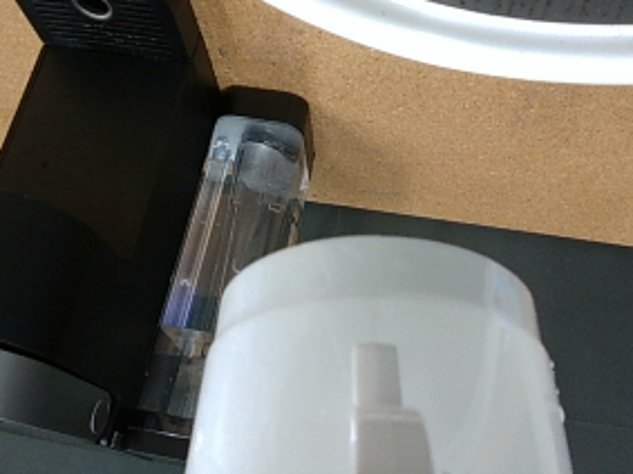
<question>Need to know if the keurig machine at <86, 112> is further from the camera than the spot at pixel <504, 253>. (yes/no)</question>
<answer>No</answer>
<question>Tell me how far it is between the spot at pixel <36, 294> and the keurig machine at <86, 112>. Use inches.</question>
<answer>7 in</answer>
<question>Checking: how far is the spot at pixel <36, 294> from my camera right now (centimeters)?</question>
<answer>37 cm</answer>
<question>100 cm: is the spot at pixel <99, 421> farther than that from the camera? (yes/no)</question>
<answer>No</answer>
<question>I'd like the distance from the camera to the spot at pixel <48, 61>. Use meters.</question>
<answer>0.52 m</answer>
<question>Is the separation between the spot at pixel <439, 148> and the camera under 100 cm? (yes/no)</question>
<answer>Yes</answer>
